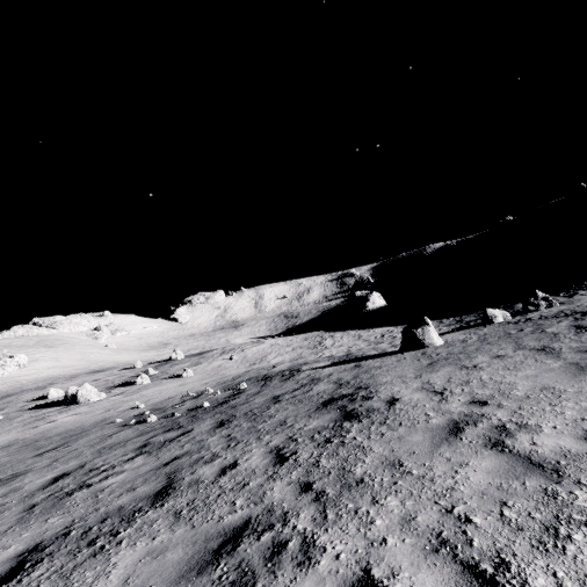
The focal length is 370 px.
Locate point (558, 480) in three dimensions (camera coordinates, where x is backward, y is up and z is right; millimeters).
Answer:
(-4664, -2204, 3120)

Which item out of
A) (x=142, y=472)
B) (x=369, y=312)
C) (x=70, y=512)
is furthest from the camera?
(x=369, y=312)

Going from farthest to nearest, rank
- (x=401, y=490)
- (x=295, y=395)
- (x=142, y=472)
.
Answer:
(x=295, y=395)
(x=142, y=472)
(x=401, y=490)

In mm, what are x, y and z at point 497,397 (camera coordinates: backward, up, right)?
(-7904, -2110, 4142)

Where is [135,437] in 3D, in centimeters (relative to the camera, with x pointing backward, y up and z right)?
(-1166, -446, -492)

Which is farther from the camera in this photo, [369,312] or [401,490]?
[369,312]

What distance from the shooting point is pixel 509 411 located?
7046 millimetres

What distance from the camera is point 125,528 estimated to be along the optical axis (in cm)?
572

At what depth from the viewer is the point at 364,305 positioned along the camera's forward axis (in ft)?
137

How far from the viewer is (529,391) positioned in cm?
786

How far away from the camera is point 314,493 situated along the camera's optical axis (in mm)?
5544

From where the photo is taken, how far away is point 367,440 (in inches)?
279

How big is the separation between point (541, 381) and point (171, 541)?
7.77 metres

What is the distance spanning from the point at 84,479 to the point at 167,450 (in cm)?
185

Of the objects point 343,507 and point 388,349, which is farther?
point 388,349

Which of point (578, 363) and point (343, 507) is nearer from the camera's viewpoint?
point (343, 507)

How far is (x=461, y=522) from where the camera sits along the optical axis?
4.25 metres

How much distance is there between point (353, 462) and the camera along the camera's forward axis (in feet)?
20.6

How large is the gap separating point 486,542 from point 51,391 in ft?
109

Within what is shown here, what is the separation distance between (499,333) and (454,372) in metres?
6.36

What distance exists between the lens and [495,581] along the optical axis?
11.2 ft

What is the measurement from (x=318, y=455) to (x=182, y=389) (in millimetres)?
16889

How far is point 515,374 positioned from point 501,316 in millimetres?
12536
